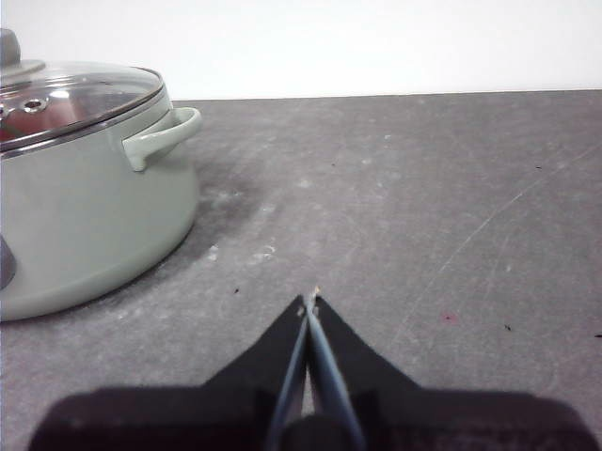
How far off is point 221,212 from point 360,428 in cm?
39.5

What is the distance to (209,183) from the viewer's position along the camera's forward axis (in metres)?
0.51

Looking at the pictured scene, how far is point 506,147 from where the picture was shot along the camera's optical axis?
50.7cm

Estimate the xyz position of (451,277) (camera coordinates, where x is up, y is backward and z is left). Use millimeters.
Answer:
(-41, -323, -109)

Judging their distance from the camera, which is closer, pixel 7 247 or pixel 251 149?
pixel 7 247

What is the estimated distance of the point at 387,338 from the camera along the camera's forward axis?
28.0 centimetres

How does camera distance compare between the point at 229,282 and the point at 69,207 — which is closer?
the point at 69,207

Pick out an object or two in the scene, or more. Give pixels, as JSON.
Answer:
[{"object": "pumpkin", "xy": [37, 108]}]

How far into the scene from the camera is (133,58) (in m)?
0.82

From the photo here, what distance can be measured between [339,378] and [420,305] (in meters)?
0.23

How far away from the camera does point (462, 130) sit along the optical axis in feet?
1.86

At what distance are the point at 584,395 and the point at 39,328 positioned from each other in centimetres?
36.5

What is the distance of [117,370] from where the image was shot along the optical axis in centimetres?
27.9

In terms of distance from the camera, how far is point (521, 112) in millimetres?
601

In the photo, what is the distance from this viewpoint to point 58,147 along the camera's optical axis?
0.27m

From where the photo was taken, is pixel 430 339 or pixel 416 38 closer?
pixel 430 339

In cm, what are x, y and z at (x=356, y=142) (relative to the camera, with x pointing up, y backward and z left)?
(11.1, -57.3, -6.4)

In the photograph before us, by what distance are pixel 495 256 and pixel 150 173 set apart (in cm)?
27.6
